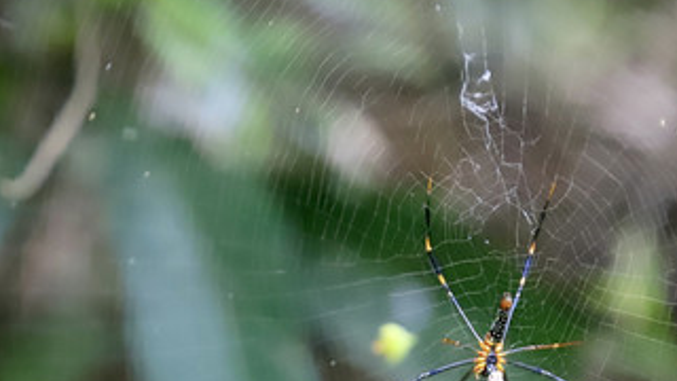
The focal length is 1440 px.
Measured in 3D, the distance from the spot at [631, 123] to the green leaf at [216, 322] is thirty-five centimetres.
The photo places the green leaf at [216, 322] at a depth of sixty-six centimetres.
The brown twig at [62, 119] sits sixty-five centimetres from the camera.
By my estimate, the spot at [589, 138] is ninety-two centimetres from the camera.
The camera is separated from the spot at [614, 339] by ninety-one centimetres.
The distance from the camera to the spot at [631, 123] is ninety-one centimetres.
The depth of the spot at [508, 157] is ninety-three centimetres.
The segment joining the spot at [589, 138] and the brown twig at [62, 119] has a length of thirty-six centimetres.
